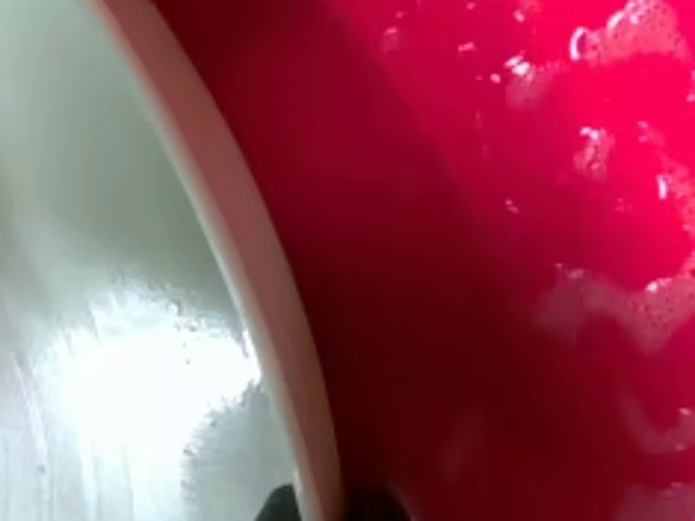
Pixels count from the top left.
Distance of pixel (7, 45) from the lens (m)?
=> Roughly 0.102 m from the viewpoint.
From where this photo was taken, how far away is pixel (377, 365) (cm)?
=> About 9.6 cm from the camera.
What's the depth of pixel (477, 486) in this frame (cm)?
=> 9.5 cm from the camera.
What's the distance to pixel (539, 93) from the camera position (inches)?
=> Depth: 3.2 in.
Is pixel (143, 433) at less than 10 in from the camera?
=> Yes
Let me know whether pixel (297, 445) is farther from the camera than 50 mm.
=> Yes
